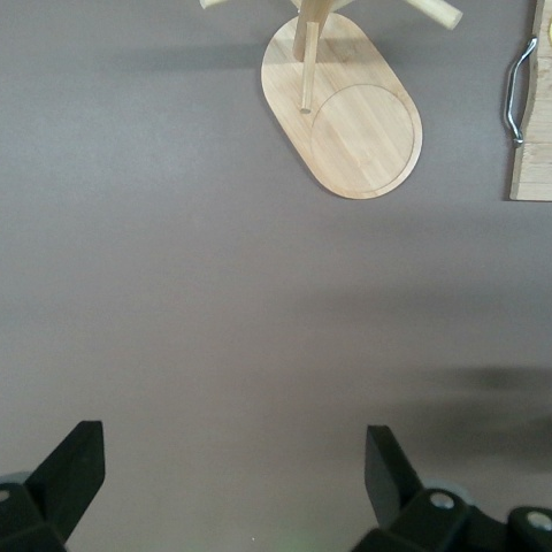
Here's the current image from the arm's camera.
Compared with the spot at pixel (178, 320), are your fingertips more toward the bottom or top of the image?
bottom

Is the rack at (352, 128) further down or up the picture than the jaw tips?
up

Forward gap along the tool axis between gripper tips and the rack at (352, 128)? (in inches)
around 14.5 inches

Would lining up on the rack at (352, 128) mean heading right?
yep

